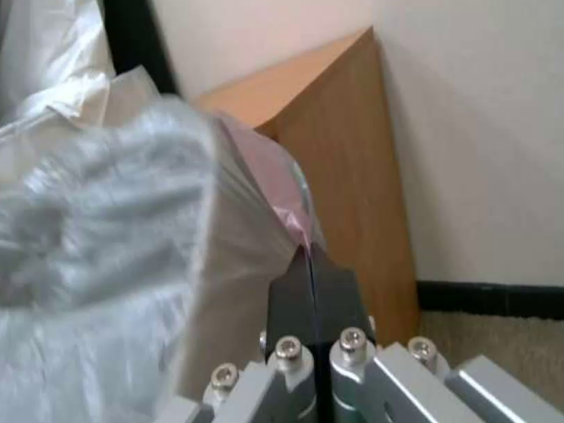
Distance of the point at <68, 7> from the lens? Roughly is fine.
About 66 centimetres.
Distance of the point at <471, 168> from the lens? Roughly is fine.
About 55 centimetres.
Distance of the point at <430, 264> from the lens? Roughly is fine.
About 67 centimetres.
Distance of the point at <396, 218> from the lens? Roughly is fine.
About 60 centimetres.
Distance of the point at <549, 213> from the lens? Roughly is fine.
About 51 centimetres.
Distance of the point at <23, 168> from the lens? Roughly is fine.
About 56 centimetres.
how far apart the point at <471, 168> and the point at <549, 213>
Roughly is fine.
About 12 centimetres.
